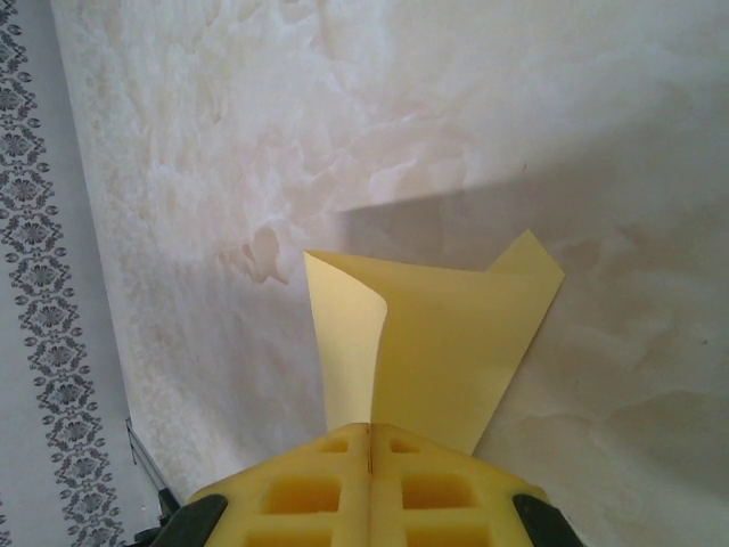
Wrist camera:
farther one between point x=491, y=356 and point x=32, y=52: point x=32, y=52
point x=409, y=396/point x=125, y=194 farther from lens: point x=125, y=194
nearer the camera, point x=422, y=204 or point x=371, y=482: point x=371, y=482
point x=491, y=356 → point x=275, y=269 length: 0.12m
depth to point x=275, y=269: 0.21m
